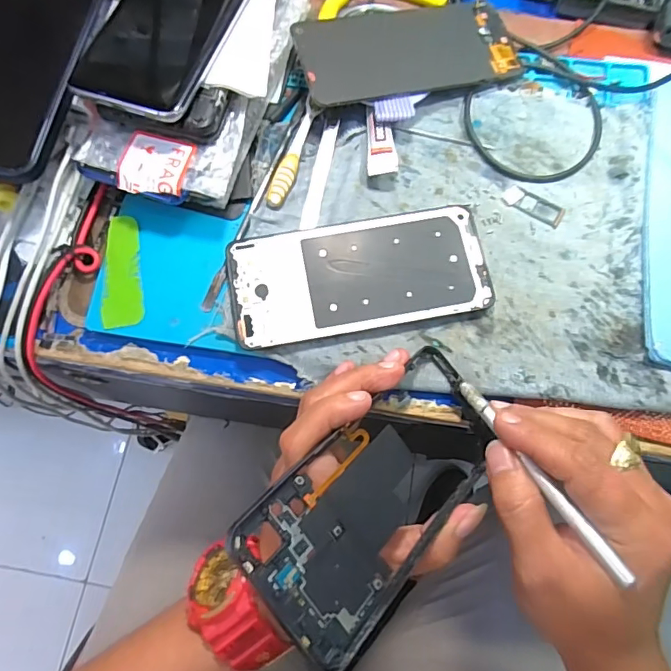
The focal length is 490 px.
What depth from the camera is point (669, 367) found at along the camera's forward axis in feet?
0.939

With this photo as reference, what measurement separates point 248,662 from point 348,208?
26.9 centimetres

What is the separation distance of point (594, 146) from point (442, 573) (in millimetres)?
447

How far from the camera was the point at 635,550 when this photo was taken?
21.7cm

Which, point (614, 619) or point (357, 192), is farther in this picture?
point (357, 192)

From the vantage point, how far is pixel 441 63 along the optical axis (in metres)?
0.336

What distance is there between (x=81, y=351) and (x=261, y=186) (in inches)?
6.01

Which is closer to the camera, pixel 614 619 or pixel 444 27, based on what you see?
pixel 614 619

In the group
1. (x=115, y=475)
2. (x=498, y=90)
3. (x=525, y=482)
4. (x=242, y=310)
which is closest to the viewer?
(x=525, y=482)

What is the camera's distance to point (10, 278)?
1.012 ft

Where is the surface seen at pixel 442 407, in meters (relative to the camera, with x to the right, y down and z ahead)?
(0.065, 0.043, 0.298)

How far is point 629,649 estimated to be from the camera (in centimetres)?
23.4

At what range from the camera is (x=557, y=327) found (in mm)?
300

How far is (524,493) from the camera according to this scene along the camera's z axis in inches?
9.46

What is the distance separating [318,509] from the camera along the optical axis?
225 millimetres

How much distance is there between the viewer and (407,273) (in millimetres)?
303

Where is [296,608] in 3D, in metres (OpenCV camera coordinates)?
(-0.016, 0.112, 0.205)

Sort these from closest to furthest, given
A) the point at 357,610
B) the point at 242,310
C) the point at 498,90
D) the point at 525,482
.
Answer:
1. the point at 357,610
2. the point at 525,482
3. the point at 242,310
4. the point at 498,90

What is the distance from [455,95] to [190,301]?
0.231m

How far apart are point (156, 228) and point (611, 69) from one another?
34.0cm

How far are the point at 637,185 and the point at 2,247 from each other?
0.411 metres

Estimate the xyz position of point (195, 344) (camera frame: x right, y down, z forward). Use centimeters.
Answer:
(-8.4, 0.5, 29.8)

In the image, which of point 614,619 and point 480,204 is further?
point 480,204
